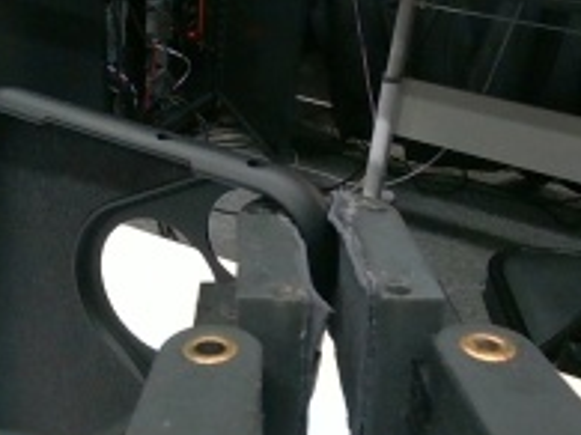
Check if the point at 391,311 is closer to camera than the point at 534,323.
yes

Does the point at 564,58 lie farther from the camera than the point at 379,400?
yes

how far between the point at 379,400 and the point at 391,311
[inches]
0.4 inches

Looking at this photo, what's the depth of the point at 391,359? [inches]
3.0 inches

Estimate how far the point at 58,58 lies from the point at 391,359 in the physical scene. [inches]
61.9 inches

Where along the depth axis is the point at 528,400, counting from the camera? [inches]
2.5 inches

Tell me the distance from the viewpoint to the point at 58,58. [inches]
58.8 inches

Estimate the true distance between the point at 534,323 and the point at 564,58. [inches]
44.4 inches

